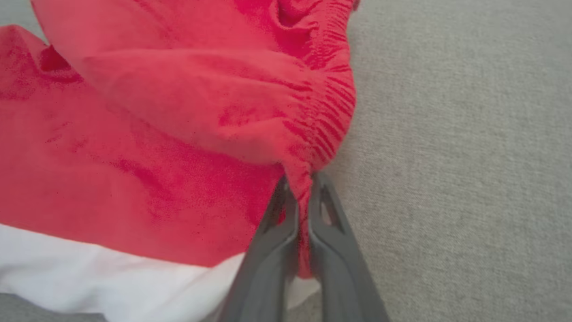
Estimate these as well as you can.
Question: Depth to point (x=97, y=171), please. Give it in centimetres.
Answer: 18.5 cm.

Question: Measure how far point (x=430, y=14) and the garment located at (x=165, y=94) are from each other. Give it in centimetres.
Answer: 21.2 cm.

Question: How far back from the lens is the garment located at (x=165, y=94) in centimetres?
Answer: 14.8 cm.

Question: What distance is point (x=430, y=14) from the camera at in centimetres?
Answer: 25.2 cm.

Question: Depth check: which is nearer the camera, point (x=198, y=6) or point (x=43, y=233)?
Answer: Point (x=43, y=233).

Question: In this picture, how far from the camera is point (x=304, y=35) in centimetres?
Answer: 19.5 cm.

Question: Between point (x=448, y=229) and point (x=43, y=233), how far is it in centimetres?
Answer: 19.5 cm.

